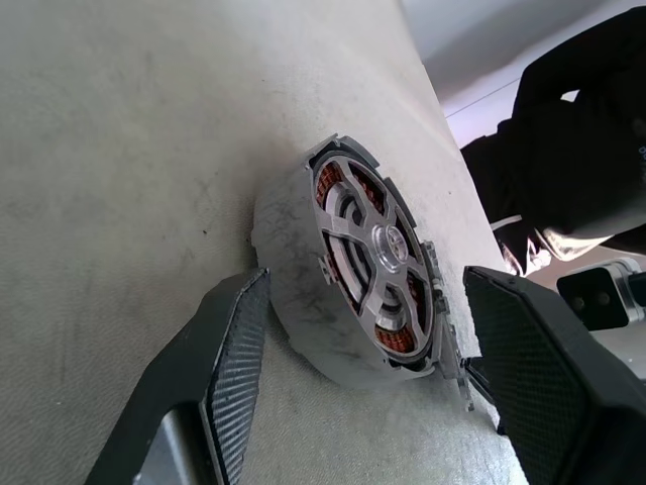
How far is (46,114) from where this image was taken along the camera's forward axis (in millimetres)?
87

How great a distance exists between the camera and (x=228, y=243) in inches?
4.64

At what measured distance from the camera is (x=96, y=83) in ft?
0.335

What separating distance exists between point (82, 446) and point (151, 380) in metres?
0.018

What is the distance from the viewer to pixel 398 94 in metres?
0.400

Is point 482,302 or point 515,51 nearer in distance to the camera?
point 482,302

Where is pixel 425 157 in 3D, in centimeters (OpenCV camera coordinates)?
(10.0, -8.7, 39.2)

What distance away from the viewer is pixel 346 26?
1.074 ft

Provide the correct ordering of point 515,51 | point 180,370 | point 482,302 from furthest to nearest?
point 515,51 → point 482,302 → point 180,370

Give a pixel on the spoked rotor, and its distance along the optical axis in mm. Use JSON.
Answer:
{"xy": [379, 252], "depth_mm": 136}

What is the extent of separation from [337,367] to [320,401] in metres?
0.014

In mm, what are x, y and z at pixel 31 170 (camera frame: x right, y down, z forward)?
(-60, -15, 80)

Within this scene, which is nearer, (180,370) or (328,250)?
(180,370)

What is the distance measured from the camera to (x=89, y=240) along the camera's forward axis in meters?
0.084

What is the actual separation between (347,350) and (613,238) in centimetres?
94.6

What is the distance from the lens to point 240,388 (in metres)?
0.075

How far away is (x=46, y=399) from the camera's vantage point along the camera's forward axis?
66mm

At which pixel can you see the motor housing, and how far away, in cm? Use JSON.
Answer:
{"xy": [303, 292], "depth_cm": 10.8}

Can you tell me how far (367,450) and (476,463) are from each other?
0.103m
